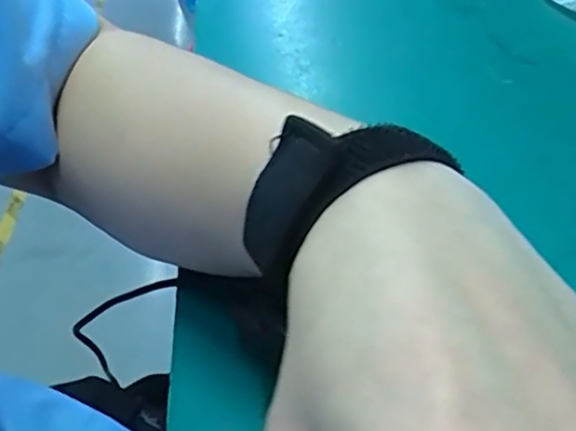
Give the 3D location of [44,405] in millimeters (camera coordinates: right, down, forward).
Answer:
(-129, 101, 327)

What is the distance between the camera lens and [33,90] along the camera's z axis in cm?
25.5

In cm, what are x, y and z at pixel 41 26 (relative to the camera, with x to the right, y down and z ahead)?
(-10.4, -8.1, 25.9)

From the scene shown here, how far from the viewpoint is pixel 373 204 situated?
0.477 ft

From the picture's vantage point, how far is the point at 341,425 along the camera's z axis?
110 millimetres

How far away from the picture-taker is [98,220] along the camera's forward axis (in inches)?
11.60

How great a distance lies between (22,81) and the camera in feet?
0.820

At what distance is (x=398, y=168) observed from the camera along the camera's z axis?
0.153 m

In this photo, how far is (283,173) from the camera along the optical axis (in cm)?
16.0

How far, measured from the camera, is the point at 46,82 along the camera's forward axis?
26.3cm

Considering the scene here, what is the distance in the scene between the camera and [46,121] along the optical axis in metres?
0.265
